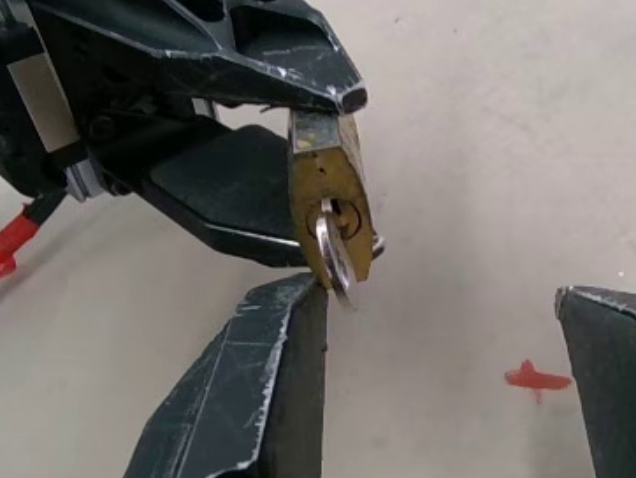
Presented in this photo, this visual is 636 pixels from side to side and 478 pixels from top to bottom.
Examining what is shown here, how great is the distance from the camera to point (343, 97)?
0.10 m

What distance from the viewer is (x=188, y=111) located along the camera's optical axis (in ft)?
0.53

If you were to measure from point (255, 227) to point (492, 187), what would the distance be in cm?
10.3

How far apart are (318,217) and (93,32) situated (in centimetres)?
5.5

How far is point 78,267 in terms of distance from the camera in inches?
11.81

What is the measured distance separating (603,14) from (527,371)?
0.460ft

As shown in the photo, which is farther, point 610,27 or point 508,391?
point 610,27

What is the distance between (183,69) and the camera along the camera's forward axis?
4.66 inches

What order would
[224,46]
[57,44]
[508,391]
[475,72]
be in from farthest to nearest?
[475,72] → [508,391] → [57,44] → [224,46]

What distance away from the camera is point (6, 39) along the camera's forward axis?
132 millimetres

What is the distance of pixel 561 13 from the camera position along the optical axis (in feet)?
0.81

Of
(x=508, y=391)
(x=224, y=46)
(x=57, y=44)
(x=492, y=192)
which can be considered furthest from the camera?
(x=492, y=192)

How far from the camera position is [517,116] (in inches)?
8.88

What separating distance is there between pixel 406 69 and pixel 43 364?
178 millimetres

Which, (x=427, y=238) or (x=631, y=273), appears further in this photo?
(x=427, y=238)

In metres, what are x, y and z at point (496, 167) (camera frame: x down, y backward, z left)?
(-0.022, -0.216, -0.057)

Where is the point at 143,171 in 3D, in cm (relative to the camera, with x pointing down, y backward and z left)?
(-1.4, -15.5, 3.7)

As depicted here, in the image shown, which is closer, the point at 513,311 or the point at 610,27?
the point at 513,311

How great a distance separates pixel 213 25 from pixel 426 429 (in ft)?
0.35

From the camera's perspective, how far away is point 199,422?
0.218ft

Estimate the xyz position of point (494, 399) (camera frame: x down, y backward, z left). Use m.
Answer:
(0.039, -0.166, -0.043)

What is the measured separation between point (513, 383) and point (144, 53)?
4.37 inches

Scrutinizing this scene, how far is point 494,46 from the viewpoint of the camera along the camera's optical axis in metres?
0.26
